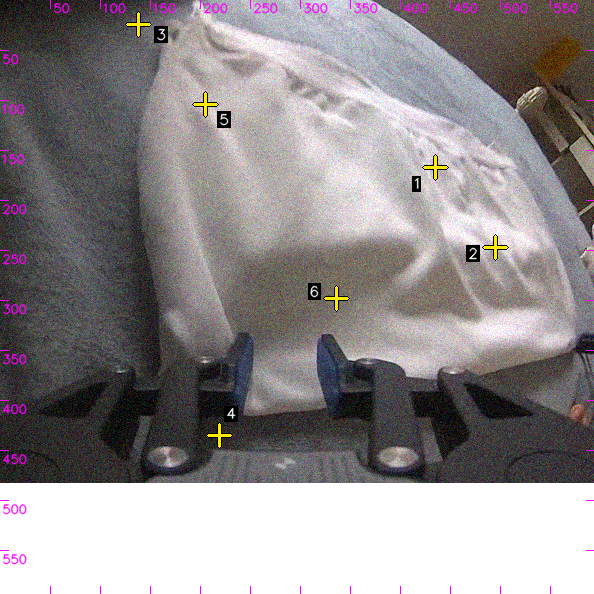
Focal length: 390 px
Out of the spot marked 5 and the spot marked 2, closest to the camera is the spot marked 5.
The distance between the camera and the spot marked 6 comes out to 19.9 centimetres.
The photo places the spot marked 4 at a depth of 15.2 centimetres.
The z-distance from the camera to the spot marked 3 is 29.4 centimetres.
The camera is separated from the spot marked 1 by 37.0 centimetres.
